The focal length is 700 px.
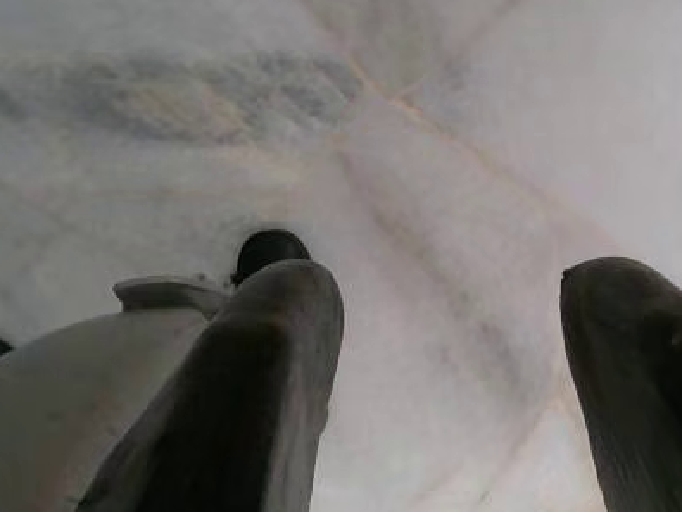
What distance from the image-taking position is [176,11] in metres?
0.629

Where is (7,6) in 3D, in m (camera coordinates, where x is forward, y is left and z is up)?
(0.641, 0.292, 0.221)

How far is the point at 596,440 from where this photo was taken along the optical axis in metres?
0.085

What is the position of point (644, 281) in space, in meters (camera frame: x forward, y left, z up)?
(0.083, -0.038, -0.003)

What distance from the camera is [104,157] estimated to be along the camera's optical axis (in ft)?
2.123

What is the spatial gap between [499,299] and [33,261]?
425mm

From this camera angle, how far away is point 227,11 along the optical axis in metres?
0.626

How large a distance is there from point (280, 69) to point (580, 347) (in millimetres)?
573

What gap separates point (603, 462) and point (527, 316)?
1.878 feet

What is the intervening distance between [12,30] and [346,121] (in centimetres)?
30.4

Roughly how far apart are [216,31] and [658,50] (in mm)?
402

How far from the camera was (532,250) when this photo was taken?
62.9 cm

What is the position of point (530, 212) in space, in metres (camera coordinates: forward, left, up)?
(0.626, -0.175, 0.040)

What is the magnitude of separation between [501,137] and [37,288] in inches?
17.46

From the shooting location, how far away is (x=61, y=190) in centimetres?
65.3

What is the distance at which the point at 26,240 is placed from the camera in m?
0.661

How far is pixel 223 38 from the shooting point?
24.75 inches

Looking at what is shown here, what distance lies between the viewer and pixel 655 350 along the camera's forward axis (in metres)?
0.068
